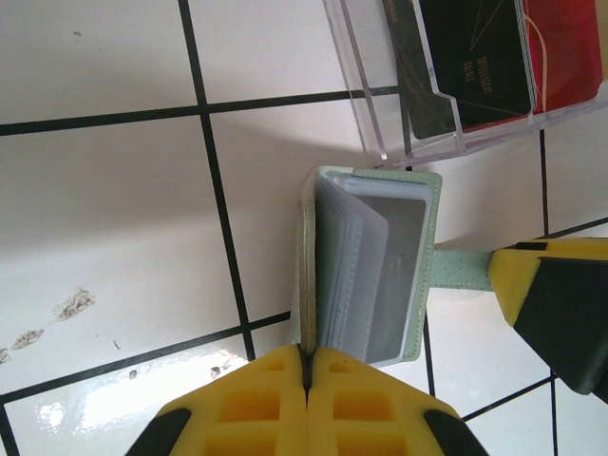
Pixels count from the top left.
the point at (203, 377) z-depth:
6.8 inches
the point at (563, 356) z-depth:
6.2 inches
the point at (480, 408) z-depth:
9.3 inches
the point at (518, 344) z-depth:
9.6 inches
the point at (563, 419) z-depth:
10.6 inches
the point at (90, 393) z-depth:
6.1 inches
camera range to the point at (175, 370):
6.6 inches
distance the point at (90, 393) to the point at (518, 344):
9.7 inches
